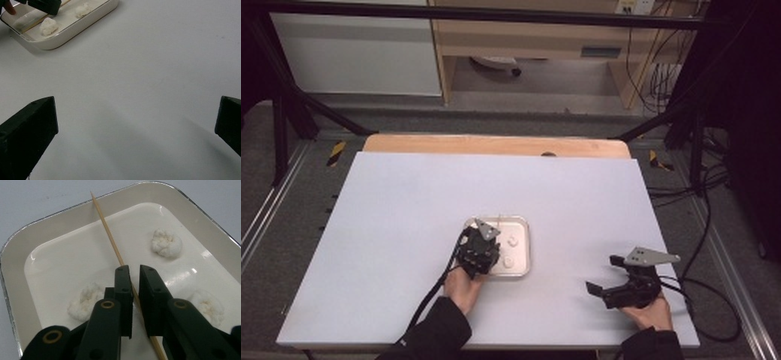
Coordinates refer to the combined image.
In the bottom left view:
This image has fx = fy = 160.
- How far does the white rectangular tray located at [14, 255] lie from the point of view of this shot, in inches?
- Around 5 in.
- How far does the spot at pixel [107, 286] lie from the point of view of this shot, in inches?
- Around 5 in.
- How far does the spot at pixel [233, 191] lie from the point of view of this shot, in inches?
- Around 7 in.
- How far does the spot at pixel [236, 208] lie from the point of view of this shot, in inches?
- Around 6 in.
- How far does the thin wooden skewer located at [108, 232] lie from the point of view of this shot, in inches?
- Around 5 in.
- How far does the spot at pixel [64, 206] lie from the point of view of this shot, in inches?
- Around 6 in.
